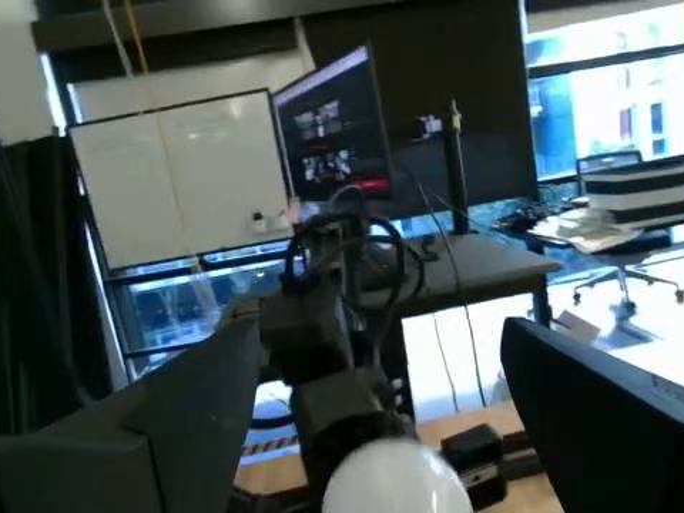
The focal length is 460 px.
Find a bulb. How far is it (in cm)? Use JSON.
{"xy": [394, 478], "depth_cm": 17.1}
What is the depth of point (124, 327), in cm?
296.0
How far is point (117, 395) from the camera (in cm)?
6.9
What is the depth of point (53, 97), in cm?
277.1
